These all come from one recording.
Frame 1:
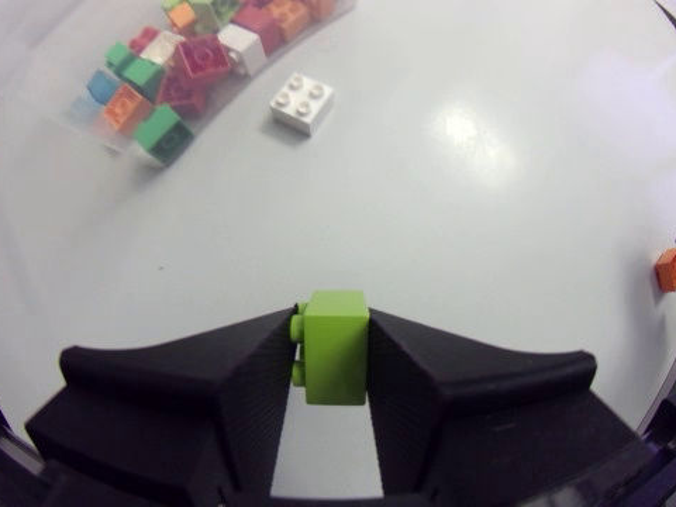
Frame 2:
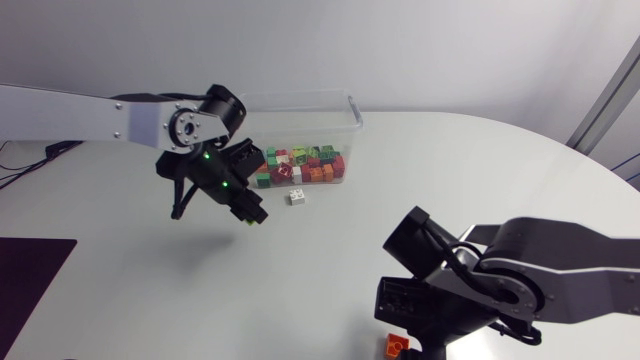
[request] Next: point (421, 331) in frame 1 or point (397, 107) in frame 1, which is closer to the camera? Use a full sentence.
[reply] Looking at point (421, 331) in frame 1 and point (397, 107) in frame 1, the camera sits closer to point (421, 331) in frame 1.
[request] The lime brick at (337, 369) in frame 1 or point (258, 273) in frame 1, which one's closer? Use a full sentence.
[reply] Between point (258, 273) in frame 1 and the lime brick at (337, 369) in frame 1, the one closer to the camera is the lime brick at (337, 369) in frame 1.
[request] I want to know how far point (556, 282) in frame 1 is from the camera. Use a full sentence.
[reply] Looking through the camera, point (556, 282) in frame 1 is about 19.2 cm away.
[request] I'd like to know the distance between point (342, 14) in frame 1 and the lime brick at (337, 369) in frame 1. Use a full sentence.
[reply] In the real scene, point (342, 14) in frame 1 and the lime brick at (337, 369) in frame 1 are separated by 27.1 cm, point to point.
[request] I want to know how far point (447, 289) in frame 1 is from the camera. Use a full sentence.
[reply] Looking through the camera, point (447, 289) in frame 1 is about 19.3 cm away.
